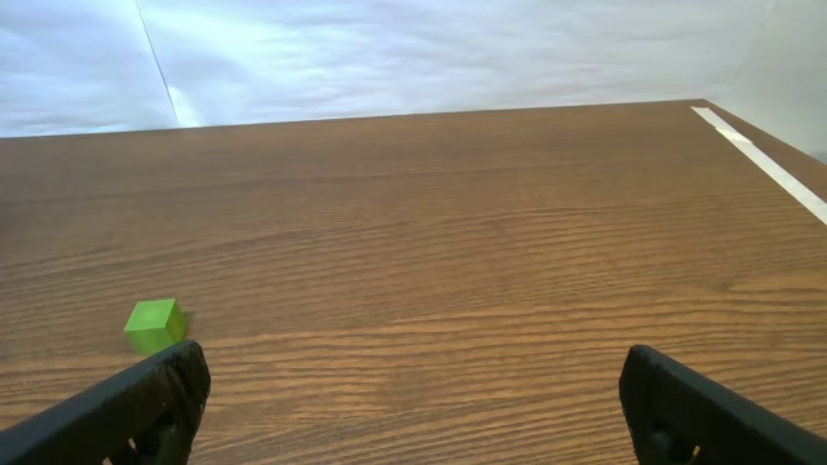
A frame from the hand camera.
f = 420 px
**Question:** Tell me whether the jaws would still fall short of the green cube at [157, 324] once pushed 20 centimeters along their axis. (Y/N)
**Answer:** N.

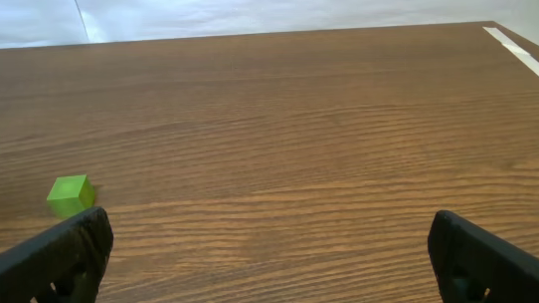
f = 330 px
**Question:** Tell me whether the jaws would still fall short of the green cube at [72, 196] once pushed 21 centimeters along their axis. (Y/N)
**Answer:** N.

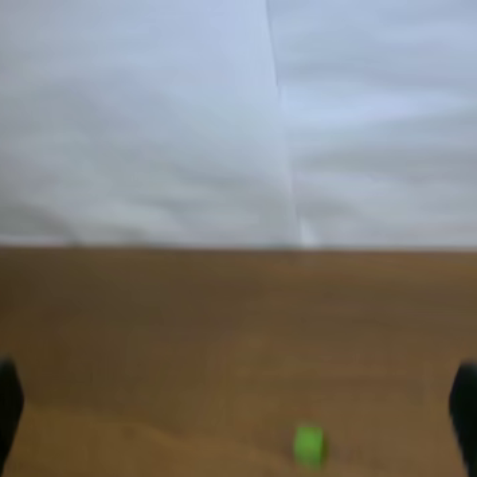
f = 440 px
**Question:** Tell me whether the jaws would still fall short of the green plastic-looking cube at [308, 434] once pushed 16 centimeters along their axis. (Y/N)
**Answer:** Y.

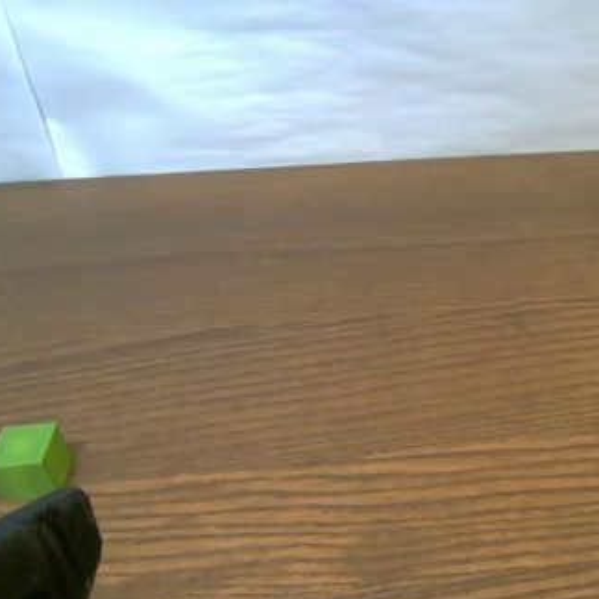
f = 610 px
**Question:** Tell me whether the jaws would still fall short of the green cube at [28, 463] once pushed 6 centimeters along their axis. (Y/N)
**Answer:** Y.

